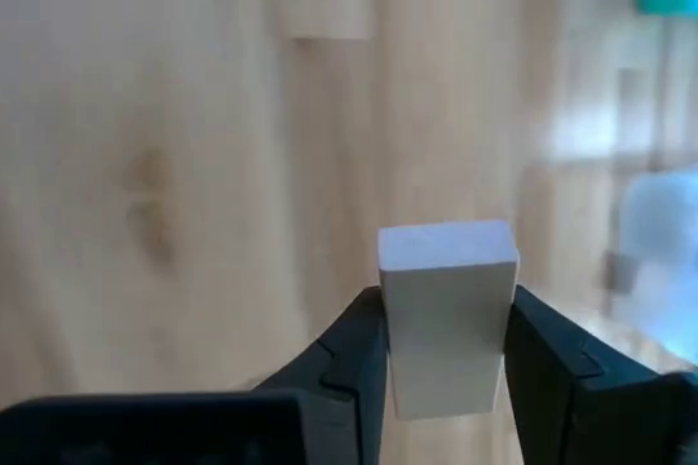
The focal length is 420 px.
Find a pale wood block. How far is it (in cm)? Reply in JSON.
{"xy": [330, 20], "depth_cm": 17.4}
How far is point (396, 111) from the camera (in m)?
0.198
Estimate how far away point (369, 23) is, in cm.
18.2
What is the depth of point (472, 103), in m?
0.219
